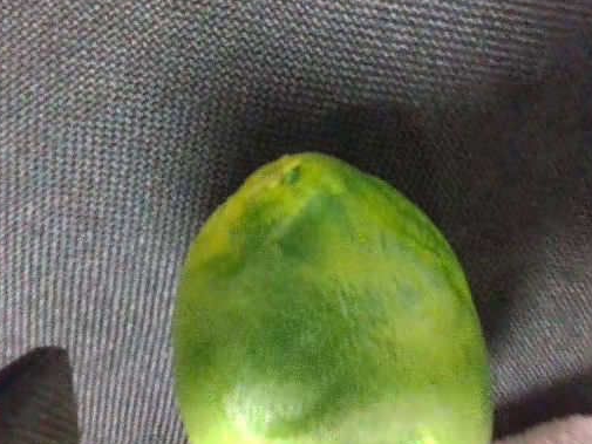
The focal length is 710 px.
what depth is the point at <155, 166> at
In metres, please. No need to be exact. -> 0.16 metres
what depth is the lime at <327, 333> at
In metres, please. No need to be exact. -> 0.12 metres
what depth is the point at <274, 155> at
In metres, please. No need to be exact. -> 0.16 metres
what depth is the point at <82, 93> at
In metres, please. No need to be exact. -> 0.15 metres
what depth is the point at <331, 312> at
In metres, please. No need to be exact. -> 0.12 metres
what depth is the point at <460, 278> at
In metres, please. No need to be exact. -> 0.13 metres
